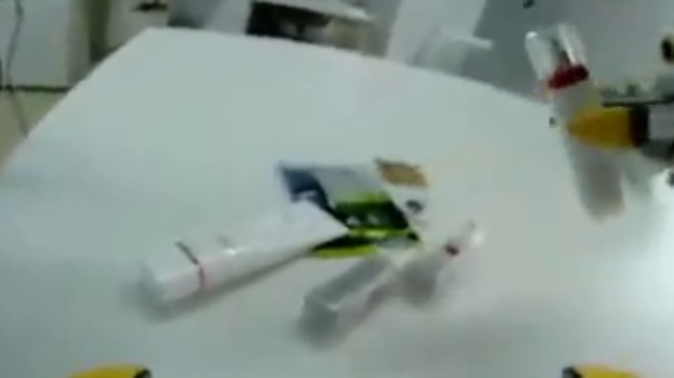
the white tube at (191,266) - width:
4.0 cm
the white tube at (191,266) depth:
25.3 cm
